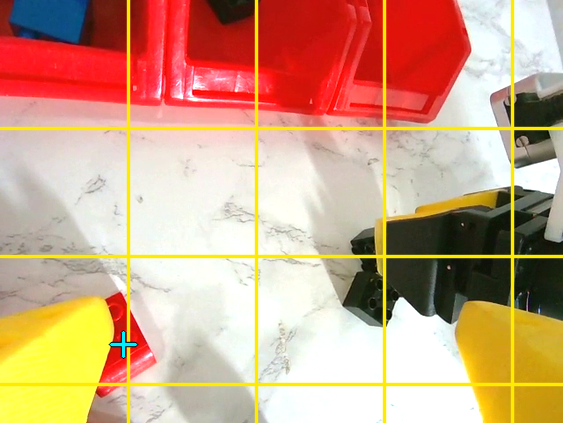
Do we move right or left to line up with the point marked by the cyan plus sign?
left
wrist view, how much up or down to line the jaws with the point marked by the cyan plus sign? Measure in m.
down by 0.077m
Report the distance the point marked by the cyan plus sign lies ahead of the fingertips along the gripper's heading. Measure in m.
about 0.052m
